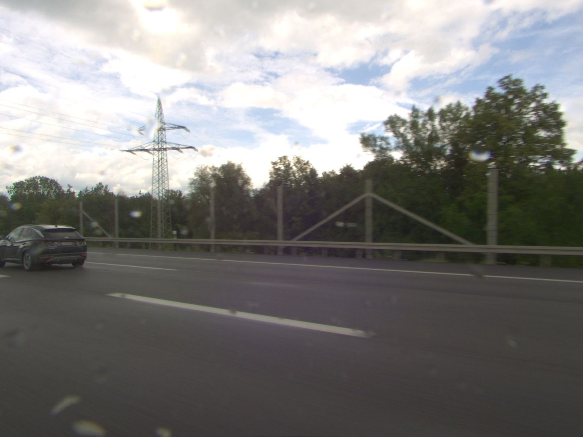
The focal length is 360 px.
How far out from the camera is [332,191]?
163 feet

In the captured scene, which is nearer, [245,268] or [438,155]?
[245,268]

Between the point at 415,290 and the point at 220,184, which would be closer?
the point at 415,290

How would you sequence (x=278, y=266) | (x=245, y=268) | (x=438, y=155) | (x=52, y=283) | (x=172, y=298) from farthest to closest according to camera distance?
(x=438, y=155) → (x=278, y=266) → (x=245, y=268) → (x=52, y=283) → (x=172, y=298)

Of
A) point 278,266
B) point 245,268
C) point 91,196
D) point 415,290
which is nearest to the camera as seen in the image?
point 415,290

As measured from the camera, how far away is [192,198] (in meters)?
48.6

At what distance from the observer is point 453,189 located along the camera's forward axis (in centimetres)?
4174

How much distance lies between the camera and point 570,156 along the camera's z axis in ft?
114

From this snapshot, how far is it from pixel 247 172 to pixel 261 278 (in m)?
46.7

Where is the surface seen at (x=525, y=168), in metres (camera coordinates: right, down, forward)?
(21.54, -4.44, 32.91)

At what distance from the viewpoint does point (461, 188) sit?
42222 millimetres

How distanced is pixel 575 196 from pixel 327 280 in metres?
27.6

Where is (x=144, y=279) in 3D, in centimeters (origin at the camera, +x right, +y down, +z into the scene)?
(-434, 172, 1053)

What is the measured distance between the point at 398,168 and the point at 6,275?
3927cm

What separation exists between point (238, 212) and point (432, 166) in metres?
26.1

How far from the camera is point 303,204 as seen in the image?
170 ft

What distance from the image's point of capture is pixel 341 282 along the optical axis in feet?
32.2

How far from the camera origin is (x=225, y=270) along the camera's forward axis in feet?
41.2

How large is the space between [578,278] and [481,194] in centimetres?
2654

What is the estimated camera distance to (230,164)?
2022 inches

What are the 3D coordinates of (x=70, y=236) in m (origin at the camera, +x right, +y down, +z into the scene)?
(-7.65, 0.61, 12.39)

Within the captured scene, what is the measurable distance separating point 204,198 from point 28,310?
45.1 metres

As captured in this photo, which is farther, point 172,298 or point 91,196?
point 91,196
